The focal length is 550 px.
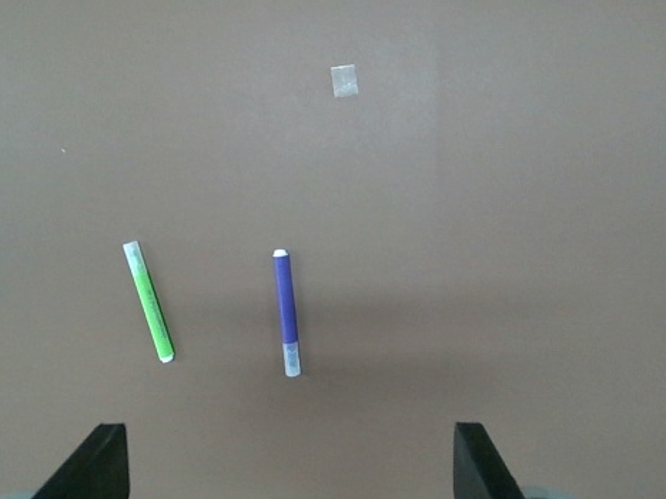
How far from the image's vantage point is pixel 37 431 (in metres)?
0.610

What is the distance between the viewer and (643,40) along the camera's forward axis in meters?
0.513

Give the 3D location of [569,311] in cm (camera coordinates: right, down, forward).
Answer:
(23.5, 6.1, 55.3)

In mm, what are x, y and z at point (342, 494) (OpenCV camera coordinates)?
(10, 259, 596)

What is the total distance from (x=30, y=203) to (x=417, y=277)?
1.350 ft

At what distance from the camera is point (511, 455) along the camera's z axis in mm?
578

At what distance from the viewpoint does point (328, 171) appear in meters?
0.550

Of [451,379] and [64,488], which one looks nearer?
[64,488]

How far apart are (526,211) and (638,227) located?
0.355 ft

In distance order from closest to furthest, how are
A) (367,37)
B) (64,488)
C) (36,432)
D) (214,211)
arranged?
(64,488), (367,37), (214,211), (36,432)

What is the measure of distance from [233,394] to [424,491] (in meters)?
0.225

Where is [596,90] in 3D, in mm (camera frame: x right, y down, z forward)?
(252, -152, 523)

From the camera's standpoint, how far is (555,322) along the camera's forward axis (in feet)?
1.824

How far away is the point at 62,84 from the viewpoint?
1.824ft

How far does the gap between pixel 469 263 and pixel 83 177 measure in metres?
0.406

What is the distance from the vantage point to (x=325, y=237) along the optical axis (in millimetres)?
560

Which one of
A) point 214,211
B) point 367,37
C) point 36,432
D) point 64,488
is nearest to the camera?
point 64,488

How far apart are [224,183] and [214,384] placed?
213mm

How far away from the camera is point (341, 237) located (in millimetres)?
559

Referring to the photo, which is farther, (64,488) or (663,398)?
(663,398)

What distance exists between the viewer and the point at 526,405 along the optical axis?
0.570 m

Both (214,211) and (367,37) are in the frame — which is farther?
(214,211)

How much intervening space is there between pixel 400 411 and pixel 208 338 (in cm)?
21.3
